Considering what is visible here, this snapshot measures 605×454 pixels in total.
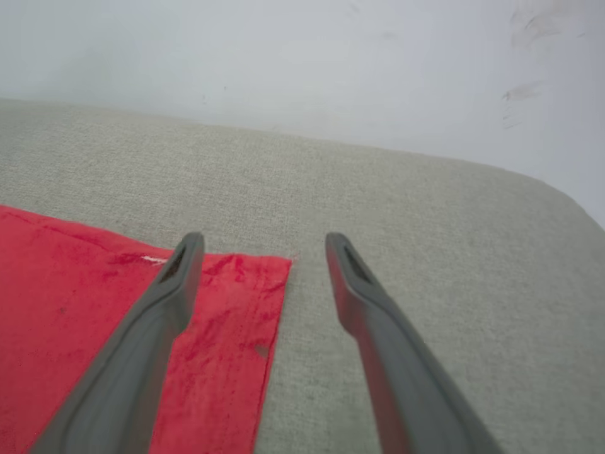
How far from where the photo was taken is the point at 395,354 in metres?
0.070

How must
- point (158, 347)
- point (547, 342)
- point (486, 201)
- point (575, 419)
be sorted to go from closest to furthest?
point (158, 347) → point (575, 419) → point (547, 342) → point (486, 201)

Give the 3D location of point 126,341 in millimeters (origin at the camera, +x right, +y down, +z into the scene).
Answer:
(-39, 26, 64)

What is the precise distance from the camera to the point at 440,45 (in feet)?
1.433

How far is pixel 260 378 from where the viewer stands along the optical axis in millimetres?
148

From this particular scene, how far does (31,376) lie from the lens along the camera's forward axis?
0.415 feet

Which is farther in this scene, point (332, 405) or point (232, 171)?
point (232, 171)

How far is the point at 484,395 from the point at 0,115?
49.3 centimetres

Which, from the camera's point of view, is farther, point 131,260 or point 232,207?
point 232,207

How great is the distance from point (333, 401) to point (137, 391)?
116 mm

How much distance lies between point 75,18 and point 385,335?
2.002 ft

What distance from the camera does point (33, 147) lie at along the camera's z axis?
248 millimetres

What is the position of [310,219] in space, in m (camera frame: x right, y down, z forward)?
(0.005, -0.006, 0.234)

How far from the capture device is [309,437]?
0.137 metres

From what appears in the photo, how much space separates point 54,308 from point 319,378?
14.6 centimetres

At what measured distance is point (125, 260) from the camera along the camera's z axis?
176 millimetres

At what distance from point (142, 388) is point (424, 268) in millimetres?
198

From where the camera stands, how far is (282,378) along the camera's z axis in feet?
0.496

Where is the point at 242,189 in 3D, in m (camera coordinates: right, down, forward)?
(-0.049, -0.031, 0.247)

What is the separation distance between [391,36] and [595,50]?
268mm

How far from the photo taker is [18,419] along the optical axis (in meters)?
0.115

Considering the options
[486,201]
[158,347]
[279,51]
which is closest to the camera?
[158,347]
